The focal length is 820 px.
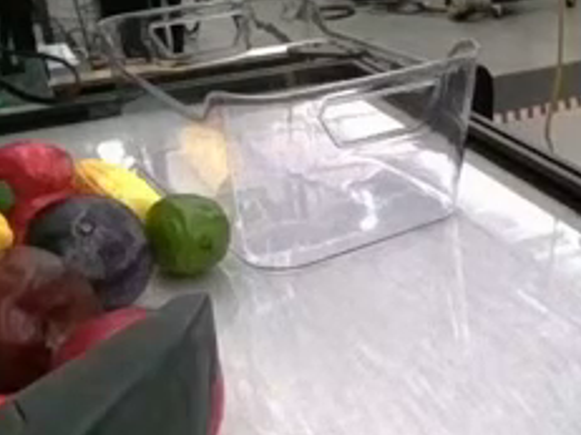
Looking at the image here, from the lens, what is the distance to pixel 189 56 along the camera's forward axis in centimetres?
88.4

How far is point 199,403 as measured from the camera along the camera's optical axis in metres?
0.112

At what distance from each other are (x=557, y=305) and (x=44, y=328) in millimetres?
246

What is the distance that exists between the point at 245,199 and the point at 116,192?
0.088m

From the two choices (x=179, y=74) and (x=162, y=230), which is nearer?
(x=162, y=230)

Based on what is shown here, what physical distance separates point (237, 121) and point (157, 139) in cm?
21.2

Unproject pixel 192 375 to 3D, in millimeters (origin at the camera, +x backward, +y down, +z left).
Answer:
(-107, 20, 12)

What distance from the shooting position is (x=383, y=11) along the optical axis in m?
4.822

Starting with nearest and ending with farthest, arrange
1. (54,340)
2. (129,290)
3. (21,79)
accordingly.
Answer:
(54,340) < (129,290) < (21,79)

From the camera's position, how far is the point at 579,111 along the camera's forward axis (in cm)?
330.3

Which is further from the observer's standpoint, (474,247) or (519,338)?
(474,247)

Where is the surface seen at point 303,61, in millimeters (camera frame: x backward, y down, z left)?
(-826, -158, -14)

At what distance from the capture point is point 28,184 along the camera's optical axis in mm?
488

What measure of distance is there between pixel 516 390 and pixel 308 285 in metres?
0.135

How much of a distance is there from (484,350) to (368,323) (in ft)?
0.198

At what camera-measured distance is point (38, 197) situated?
493 mm

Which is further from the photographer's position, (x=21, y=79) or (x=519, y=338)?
(x=21, y=79)

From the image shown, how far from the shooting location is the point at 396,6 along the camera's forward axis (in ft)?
15.860

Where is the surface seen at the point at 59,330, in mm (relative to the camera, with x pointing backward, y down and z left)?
(-351, 47, 96)

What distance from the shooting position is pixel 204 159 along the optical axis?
47.1 centimetres

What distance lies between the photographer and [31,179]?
48.9cm

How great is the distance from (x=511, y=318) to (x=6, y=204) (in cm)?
28.7

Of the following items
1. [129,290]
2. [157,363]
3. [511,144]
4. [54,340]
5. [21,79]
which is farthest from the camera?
[21,79]
